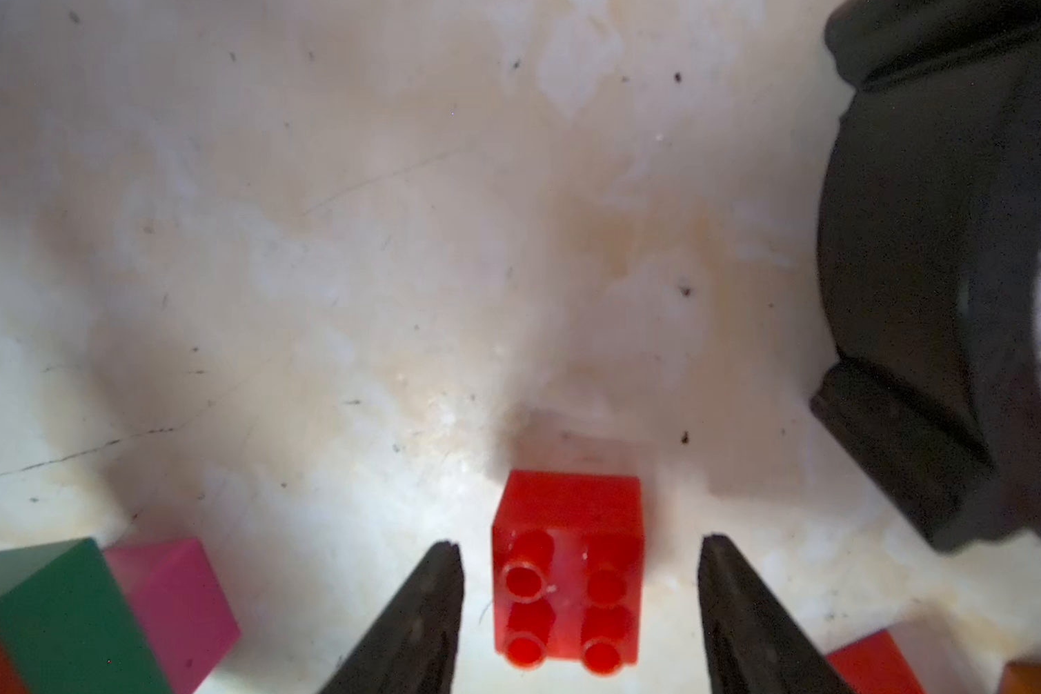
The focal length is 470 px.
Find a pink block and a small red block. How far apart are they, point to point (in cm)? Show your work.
Pink block: at (167, 580), depth ~ 11.7 cm
Small red block: at (870, 663), depth ~ 11.2 cm
Difference in the image plane ~ 17.5 cm
Depth difference = 11.7 - 11.2 = 0.5 cm
Distance = sqrt(difference in the image plane**2 + depth difference**2) = sqrt(17.5**2 + 0.5**2) = 17.5 cm
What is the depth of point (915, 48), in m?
0.070
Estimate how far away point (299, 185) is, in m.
0.100
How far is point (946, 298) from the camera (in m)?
0.063
